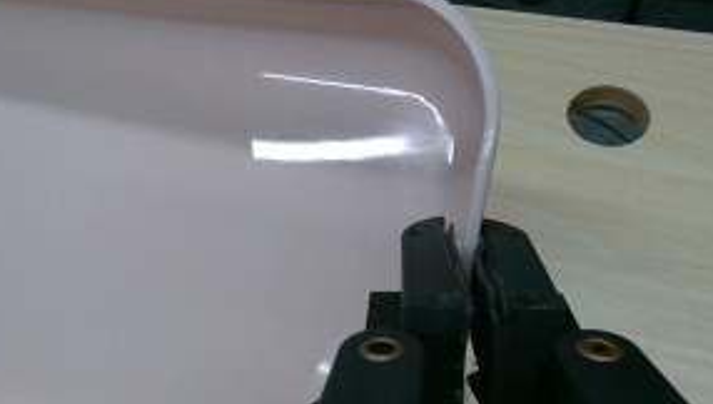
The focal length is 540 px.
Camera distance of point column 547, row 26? 37.8 centimeters
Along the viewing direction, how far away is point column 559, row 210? 29.7 centimeters
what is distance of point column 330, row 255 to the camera 17.0 centimeters
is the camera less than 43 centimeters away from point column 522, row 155 yes
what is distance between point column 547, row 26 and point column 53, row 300 34.0 centimeters
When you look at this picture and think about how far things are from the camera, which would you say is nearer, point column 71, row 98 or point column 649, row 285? point column 71, row 98
